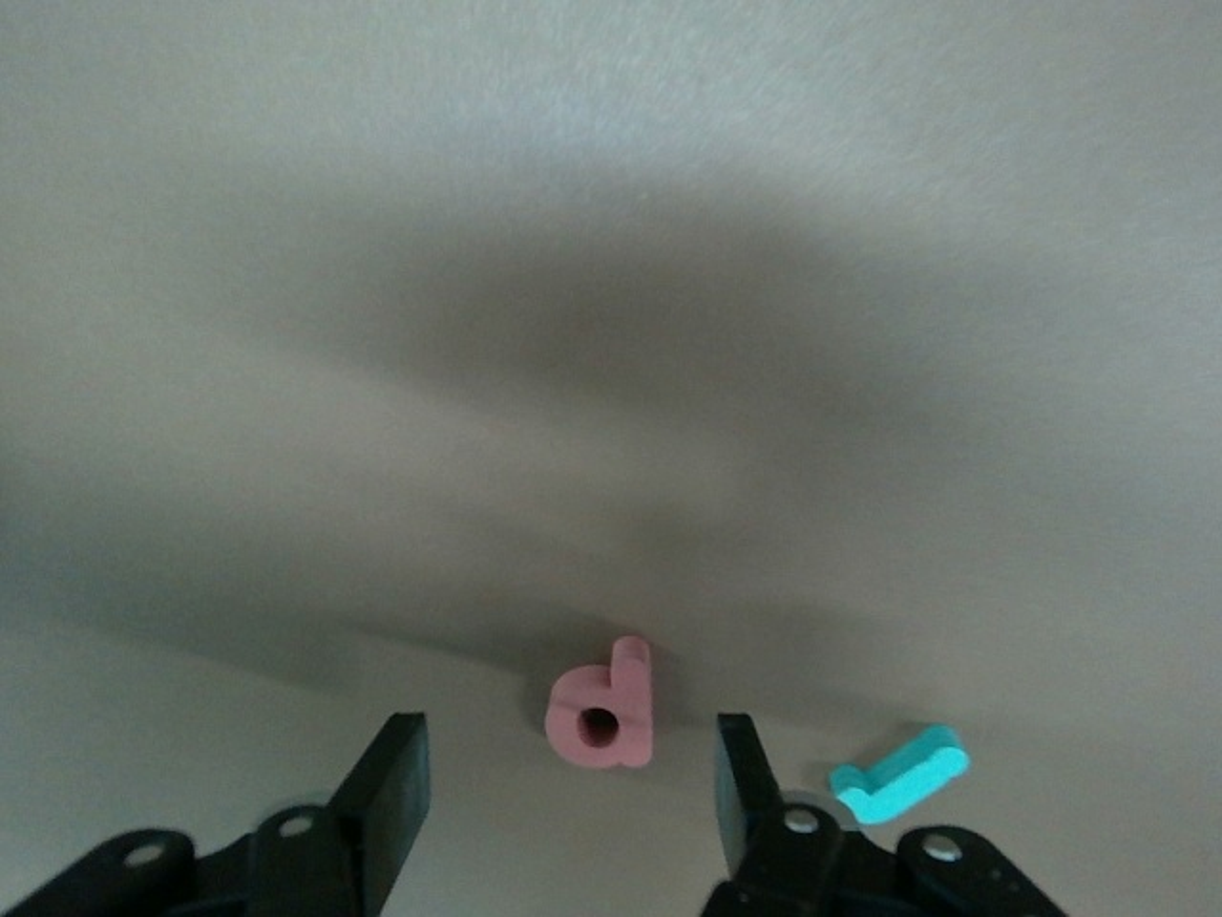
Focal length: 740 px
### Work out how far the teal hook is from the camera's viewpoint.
7.0 inches

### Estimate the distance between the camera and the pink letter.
6.8 inches

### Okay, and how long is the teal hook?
1.2 inches

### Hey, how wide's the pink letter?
1.0 inches

